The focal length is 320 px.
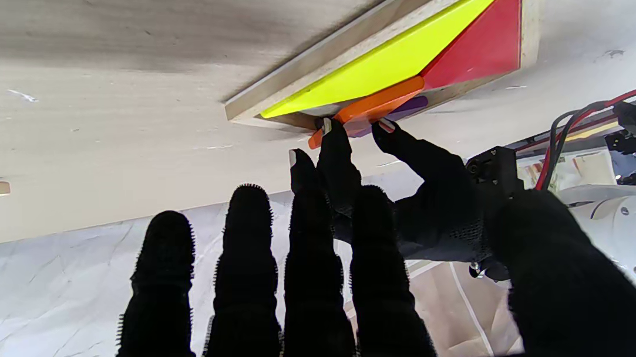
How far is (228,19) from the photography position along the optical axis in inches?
4.91

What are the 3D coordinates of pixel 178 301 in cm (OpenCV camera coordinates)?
(-4.3, 3.8, 9.8)

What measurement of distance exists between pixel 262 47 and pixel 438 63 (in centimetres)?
10.2

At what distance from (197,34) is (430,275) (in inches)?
35.63

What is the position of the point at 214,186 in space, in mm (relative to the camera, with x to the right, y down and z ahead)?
(-130, 10, 401)

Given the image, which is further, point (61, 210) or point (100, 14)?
point (61, 210)

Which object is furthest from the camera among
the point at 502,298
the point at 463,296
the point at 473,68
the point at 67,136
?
the point at 502,298

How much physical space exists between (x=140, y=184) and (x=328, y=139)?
19.6 centimetres

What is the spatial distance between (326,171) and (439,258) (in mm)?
111

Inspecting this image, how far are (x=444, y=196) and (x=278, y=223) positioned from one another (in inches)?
19.09

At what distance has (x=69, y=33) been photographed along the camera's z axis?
10.9 cm

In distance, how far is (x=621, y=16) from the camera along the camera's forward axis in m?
0.222

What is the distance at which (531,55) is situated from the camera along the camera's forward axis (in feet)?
0.709

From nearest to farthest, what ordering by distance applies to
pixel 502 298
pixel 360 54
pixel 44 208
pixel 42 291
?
pixel 360 54
pixel 44 208
pixel 42 291
pixel 502 298

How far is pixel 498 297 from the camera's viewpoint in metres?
1.038

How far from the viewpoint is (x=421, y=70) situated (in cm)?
18.8

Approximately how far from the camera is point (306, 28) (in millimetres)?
144

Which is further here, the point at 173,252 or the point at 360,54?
the point at 360,54

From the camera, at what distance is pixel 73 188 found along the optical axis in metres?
0.262

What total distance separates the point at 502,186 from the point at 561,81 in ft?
0.586

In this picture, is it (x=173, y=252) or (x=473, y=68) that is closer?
(x=173, y=252)

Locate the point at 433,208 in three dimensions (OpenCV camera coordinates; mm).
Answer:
(80, 21, 223)

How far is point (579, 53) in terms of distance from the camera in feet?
0.907
